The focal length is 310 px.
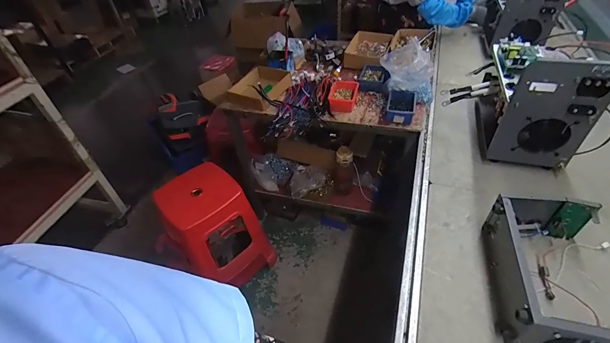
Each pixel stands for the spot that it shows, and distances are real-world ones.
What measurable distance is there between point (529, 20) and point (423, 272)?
1.21 metres

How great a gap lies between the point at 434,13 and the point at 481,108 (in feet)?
2.24

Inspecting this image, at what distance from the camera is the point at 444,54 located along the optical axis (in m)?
1.50

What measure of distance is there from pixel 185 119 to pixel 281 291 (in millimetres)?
1239

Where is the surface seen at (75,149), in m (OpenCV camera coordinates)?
(-1.090, -0.104, 1.477)

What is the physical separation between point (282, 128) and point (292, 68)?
14.58 inches

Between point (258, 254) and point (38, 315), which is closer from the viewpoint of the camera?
point (38, 315)

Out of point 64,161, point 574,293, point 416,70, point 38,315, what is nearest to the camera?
point 38,315

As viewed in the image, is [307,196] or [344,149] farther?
[307,196]

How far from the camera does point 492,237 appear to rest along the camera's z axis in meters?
0.73

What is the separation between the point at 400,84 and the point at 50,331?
114.5 centimetres

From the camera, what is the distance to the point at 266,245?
1467mm

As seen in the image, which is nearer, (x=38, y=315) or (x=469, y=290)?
(x=38, y=315)

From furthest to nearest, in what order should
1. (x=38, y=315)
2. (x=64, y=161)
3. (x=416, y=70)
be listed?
1. (x=64, y=161)
2. (x=416, y=70)
3. (x=38, y=315)

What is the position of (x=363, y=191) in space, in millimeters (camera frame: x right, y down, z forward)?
(279, 94, 1488)

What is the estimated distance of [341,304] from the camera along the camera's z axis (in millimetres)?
1306

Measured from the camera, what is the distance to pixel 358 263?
4.596 feet

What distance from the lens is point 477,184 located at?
0.88 metres

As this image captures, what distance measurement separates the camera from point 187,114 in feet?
6.58

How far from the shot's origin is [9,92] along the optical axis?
1174 mm

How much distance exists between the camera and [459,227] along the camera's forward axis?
0.79 metres

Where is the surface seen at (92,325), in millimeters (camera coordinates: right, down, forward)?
(-98, 71, 143)

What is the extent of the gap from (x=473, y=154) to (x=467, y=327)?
0.53 metres
